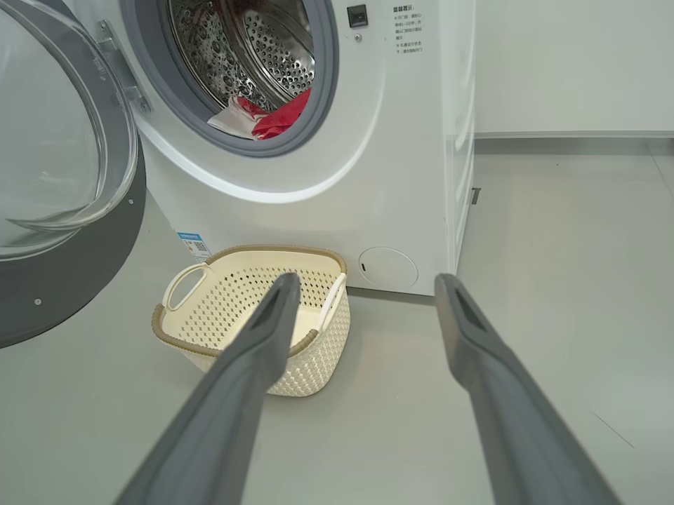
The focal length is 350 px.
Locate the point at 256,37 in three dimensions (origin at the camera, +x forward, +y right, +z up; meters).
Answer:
(0.779, -0.171, 0.458)

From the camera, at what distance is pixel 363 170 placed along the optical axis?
0.518 m

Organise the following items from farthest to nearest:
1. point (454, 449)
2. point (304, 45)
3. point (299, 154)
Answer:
point (304, 45) > point (299, 154) > point (454, 449)

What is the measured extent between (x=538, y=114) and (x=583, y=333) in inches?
25.77

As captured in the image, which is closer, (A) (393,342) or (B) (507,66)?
(A) (393,342)

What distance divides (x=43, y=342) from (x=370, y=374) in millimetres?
796

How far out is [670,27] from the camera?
0.721 meters

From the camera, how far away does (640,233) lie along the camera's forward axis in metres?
0.698

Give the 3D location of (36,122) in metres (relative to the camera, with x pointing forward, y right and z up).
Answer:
(0.482, -0.401, 0.174)

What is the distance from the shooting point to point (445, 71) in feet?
1.351

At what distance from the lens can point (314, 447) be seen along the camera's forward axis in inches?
19.49

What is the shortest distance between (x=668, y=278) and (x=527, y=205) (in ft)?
1.111

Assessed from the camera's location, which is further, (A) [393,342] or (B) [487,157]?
(B) [487,157]

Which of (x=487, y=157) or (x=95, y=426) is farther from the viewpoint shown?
(x=487, y=157)

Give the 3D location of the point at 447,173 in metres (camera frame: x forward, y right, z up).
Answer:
(0.485, 0.152, 0.109)

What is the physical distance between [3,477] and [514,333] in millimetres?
908

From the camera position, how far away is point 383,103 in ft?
1.473

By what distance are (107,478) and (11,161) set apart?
47.8 centimetres

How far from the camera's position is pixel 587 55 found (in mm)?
815

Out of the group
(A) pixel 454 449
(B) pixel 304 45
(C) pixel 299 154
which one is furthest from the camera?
(B) pixel 304 45

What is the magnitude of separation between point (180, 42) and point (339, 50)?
12.38 inches

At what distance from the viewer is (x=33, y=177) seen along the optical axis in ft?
1.578

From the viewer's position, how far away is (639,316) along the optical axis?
0.545m
